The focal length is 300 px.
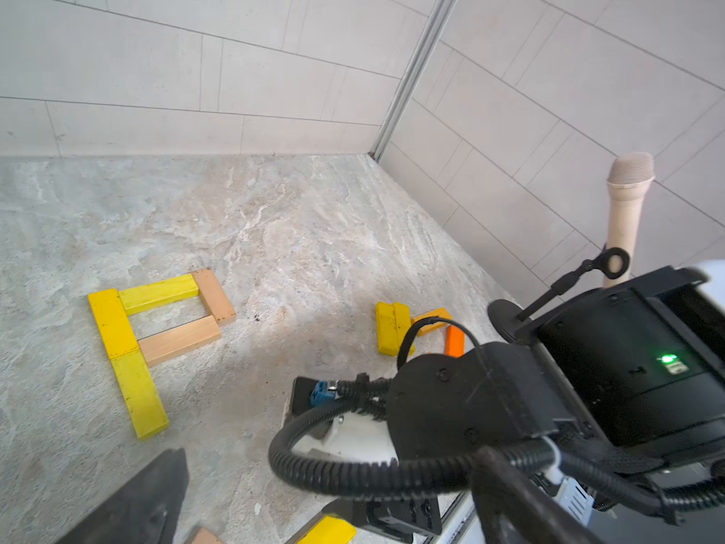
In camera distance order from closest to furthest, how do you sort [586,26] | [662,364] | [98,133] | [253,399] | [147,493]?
[147,493] → [662,364] → [253,399] → [98,133] → [586,26]

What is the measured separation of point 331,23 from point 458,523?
2.697 feet

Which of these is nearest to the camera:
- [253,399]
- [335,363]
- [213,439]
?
[213,439]

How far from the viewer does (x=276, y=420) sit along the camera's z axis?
13.14 inches

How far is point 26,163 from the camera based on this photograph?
1.276 feet

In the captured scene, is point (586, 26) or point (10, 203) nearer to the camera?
point (10, 203)

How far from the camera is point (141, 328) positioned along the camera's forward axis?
12.95 inches

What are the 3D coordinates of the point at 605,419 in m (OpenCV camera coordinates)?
(0.125, 0.072, 0.169)

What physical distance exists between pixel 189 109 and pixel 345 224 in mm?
362

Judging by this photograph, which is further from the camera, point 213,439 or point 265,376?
point 265,376

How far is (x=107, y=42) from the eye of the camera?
0.43m

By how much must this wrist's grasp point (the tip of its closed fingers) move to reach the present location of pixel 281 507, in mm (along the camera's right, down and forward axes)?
(-70, 165, 193)

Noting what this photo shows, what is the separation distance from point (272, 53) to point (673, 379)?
2.319 feet

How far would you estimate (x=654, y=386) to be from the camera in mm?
160

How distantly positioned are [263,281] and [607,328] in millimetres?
391

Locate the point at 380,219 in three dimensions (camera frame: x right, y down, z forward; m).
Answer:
(0.037, -0.110, 0.708)

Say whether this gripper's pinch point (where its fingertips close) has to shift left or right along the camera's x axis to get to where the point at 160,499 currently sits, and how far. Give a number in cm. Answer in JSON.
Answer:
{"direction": "left", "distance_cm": 4.2}

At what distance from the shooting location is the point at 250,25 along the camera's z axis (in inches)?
21.37

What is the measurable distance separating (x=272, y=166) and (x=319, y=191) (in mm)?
114

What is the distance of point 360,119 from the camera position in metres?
0.87

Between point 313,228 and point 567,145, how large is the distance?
1.852 feet

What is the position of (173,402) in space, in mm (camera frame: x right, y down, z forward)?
(-201, 130, 296)

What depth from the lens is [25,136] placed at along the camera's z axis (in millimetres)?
423

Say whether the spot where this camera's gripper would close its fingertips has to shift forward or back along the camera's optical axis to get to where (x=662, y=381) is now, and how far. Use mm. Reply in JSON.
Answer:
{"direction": "forward", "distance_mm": 66}

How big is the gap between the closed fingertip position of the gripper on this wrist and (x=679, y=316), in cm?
19.3

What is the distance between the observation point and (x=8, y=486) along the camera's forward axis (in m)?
0.21

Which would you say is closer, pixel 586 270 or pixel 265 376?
pixel 265 376
